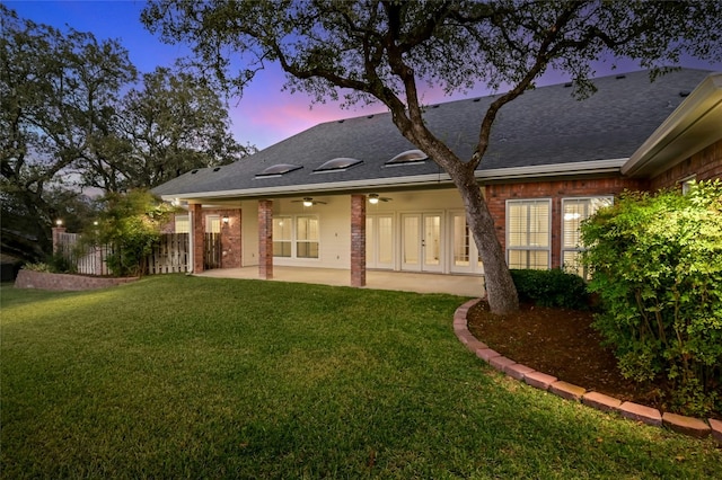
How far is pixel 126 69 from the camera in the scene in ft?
68.7

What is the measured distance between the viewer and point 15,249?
17750 millimetres

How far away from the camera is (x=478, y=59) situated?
24.6 ft

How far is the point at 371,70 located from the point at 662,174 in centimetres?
521

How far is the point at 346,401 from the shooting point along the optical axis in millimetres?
3258

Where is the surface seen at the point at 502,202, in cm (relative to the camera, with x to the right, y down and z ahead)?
(303, -81, 763)

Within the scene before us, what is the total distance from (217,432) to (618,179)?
302 inches

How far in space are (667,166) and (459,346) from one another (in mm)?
4438

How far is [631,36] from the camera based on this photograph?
6008 millimetres

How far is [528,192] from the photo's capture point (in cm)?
743

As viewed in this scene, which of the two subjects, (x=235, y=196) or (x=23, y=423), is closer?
(x=23, y=423)

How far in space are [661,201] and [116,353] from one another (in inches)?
257

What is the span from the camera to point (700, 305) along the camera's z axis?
2855 millimetres

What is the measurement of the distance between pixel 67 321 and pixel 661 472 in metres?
8.46

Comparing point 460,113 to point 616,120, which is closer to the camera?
point 616,120

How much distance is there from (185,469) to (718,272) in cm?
418

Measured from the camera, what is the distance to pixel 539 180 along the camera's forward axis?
23.9 feet

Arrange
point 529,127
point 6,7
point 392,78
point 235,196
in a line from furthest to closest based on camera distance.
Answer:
1. point 6,7
2. point 235,196
3. point 529,127
4. point 392,78

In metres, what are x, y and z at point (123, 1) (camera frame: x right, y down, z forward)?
(-4.17, -4.19, 6.27)

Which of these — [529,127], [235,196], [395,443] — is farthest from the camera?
[235,196]

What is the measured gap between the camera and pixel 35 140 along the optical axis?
60.0 ft

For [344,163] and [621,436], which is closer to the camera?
[621,436]

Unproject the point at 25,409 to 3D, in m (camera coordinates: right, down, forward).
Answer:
(-3.07, 1.55, 3.27)
